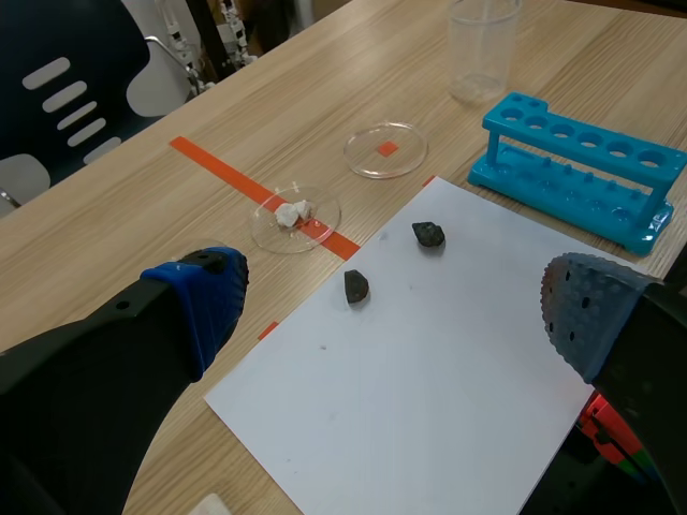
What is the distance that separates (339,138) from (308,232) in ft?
0.478

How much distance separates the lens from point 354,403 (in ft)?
0.973

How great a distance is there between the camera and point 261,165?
18.88 inches

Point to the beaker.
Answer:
[482,48]

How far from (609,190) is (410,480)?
0.291 m

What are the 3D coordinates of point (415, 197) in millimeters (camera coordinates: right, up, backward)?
(67, 66, -412)

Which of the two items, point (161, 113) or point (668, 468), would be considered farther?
point (161, 113)

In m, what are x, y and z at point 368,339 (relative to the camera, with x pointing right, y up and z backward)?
(0.016, -0.057, -0.326)

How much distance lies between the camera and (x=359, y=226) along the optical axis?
40.0 cm

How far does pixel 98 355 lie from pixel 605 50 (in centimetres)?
64.4

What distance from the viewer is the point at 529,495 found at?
0.250 metres

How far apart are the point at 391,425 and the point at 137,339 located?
236 mm

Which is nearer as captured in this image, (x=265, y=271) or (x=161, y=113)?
(x=265, y=271)

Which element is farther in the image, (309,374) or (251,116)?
(251,116)

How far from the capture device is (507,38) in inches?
17.45

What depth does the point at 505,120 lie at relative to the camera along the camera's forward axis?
35.0 cm

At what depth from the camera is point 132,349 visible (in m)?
0.079

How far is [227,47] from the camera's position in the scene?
6.171 feet
